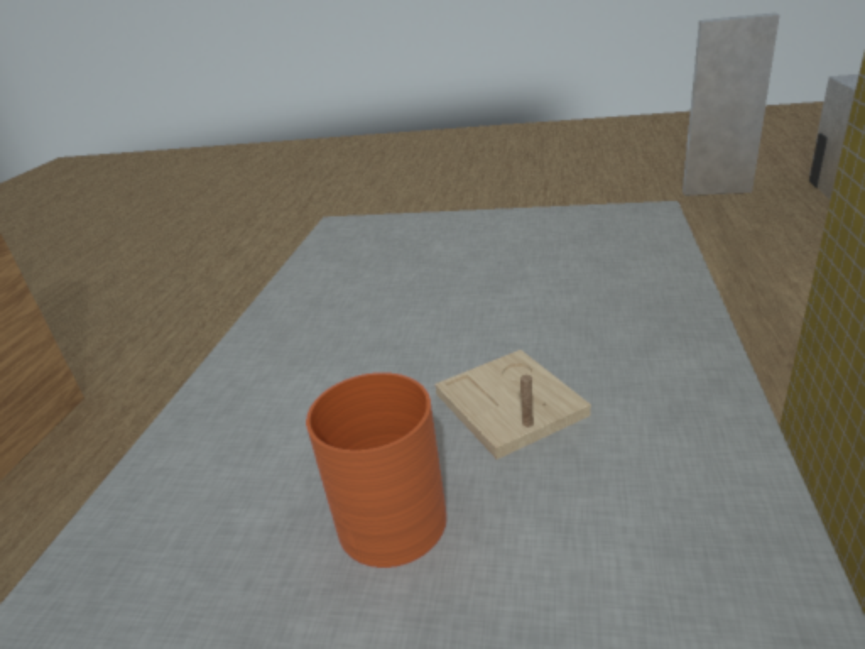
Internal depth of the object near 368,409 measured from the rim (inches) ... 5 inches
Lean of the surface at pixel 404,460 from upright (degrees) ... 0 deg
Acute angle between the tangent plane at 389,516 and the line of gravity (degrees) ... 0 deg
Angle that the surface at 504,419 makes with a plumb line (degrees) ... 90 deg
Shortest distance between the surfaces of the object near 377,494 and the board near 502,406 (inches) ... 3 inches
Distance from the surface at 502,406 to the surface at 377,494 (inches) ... 9 inches
